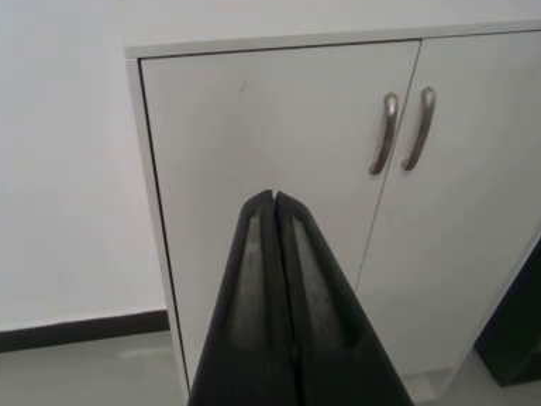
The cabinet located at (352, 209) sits 54.5 centimetres from the camera.
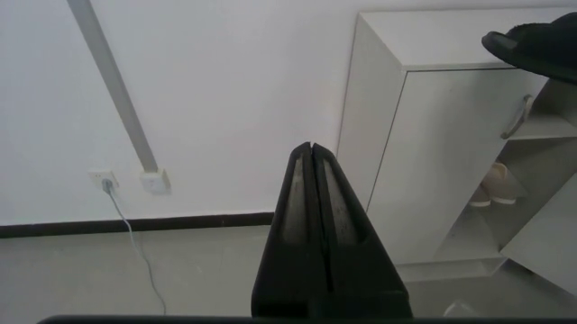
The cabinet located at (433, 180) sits 63.0 centimetres from the camera.
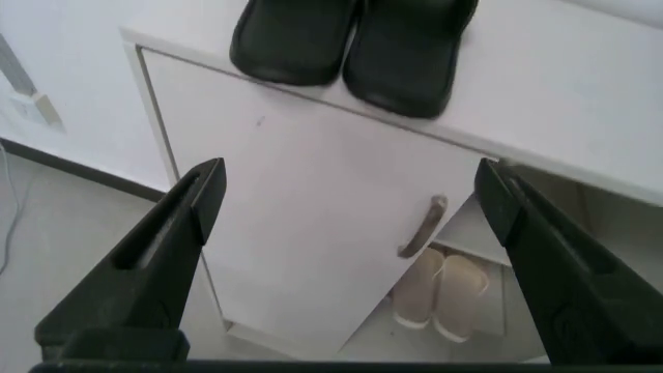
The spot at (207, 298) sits 90.3 centimetres from the camera.
